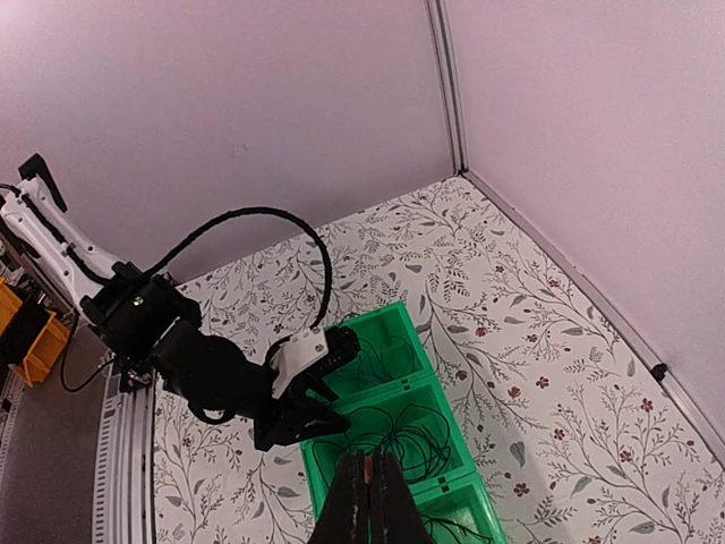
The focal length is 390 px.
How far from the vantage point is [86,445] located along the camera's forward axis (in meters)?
0.52

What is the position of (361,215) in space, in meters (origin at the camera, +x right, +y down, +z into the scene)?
(-0.005, -0.111, 0.797)

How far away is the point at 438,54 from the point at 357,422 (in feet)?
2.26

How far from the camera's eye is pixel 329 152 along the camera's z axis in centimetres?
77.6

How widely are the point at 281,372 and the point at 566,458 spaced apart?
0.34m

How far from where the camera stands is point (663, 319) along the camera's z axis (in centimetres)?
40.0

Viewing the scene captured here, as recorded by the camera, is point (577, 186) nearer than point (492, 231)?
Yes

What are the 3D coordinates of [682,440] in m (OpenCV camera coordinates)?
(0.385, 0.206, 0.324)

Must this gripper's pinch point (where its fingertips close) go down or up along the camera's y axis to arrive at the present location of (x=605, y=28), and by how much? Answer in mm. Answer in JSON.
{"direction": "up", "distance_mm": 320}

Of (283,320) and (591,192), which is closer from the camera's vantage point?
(591,192)

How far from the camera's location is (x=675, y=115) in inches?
11.01

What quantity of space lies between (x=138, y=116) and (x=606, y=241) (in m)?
0.82

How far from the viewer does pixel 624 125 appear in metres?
0.36

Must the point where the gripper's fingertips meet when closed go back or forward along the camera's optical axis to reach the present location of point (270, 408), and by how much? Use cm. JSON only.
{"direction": "forward", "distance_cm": 25.5}

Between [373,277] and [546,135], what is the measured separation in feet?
1.21

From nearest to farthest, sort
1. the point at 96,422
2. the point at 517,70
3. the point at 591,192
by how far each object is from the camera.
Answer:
the point at 591,192
the point at 517,70
the point at 96,422

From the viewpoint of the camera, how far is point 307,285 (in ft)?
2.25

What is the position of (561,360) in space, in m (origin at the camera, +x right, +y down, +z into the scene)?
(0.261, 0.121, 0.457)

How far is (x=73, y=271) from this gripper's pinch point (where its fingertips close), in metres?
0.34

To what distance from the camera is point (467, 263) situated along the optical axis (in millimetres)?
627

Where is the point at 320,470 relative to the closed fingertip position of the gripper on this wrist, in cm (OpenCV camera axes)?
(-5.0, 17.0, 29.1)

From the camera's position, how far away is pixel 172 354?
25.2cm

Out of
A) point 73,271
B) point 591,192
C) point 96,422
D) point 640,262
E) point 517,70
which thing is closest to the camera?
point 73,271

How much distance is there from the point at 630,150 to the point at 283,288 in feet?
1.94

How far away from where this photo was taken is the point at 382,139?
0.79 meters

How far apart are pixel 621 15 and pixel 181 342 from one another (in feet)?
1.70
